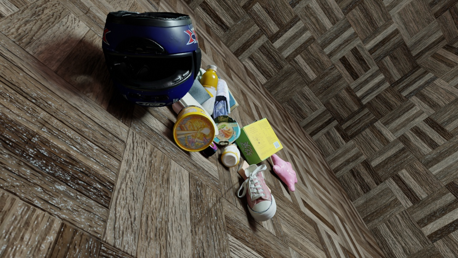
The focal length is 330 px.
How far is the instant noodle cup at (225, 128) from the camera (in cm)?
123.0
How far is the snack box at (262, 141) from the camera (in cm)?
139.2
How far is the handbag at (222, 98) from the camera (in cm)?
135.5
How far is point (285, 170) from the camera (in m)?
1.535
